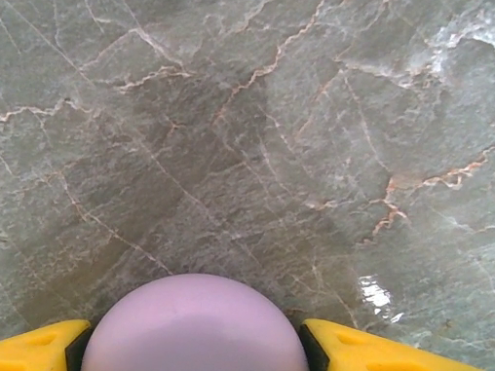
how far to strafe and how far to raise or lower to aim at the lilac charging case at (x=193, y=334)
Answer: 0.1 cm to the left, 1.5 cm up
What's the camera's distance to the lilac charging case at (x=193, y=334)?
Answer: approximately 7.4 cm
